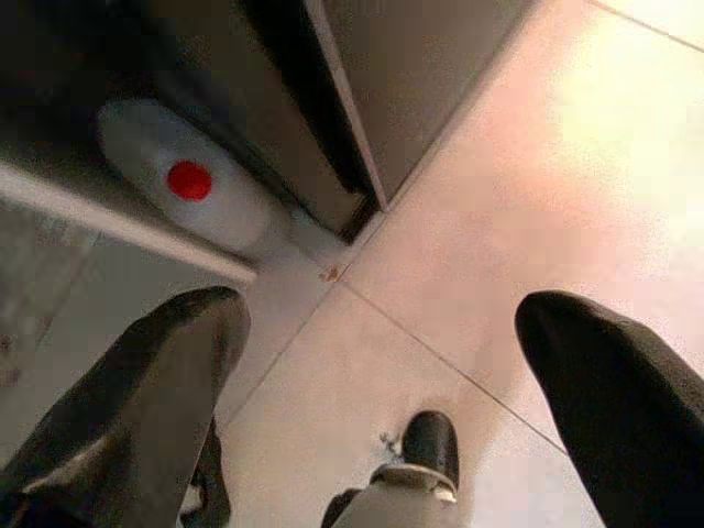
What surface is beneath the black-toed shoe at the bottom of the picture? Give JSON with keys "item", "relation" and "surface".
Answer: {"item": "black-toed shoe", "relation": "on", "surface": "light tiled floor"}
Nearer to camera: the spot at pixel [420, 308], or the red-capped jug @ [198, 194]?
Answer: The red-capped jug @ [198, 194], I think.
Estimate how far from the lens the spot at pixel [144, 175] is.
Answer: Approximately 48.5 centimeters.
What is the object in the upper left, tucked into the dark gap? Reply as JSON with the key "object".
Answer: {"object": "whitish plastic container with a round red cap"}
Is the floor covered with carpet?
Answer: No, it's pale tile.
